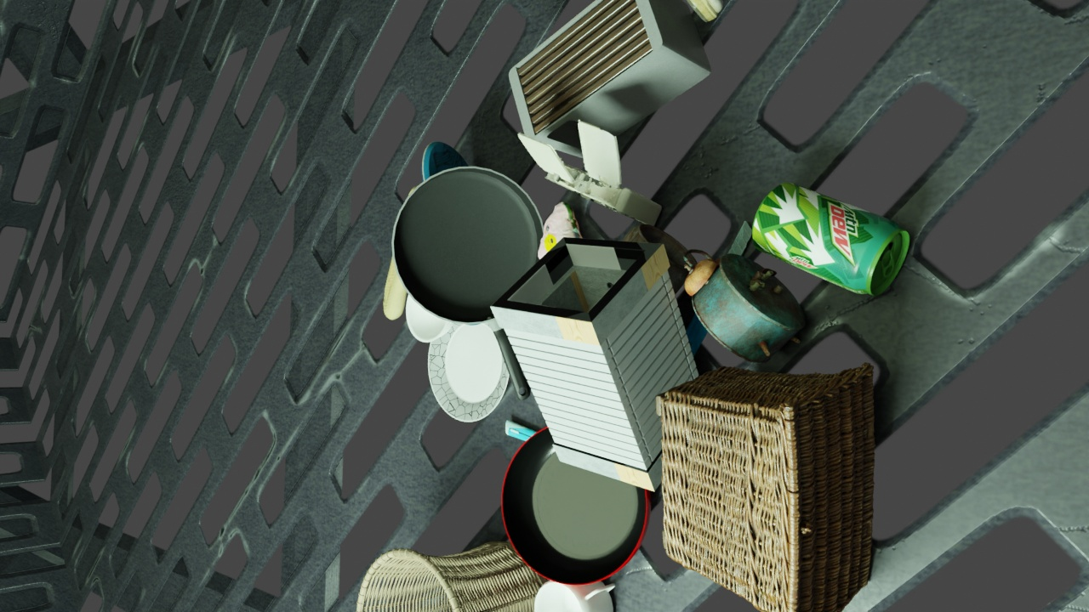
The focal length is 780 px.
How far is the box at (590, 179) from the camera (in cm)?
100.8
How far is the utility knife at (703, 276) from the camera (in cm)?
97.0
